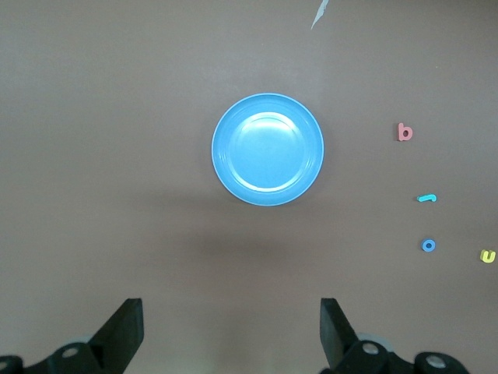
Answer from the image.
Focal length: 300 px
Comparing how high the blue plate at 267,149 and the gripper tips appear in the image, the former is higher.
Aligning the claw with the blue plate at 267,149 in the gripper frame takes 3.8 cm to the right and 10.1 cm up.
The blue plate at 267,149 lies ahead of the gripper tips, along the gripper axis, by 39.3 cm.
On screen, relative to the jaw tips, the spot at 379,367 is lower.
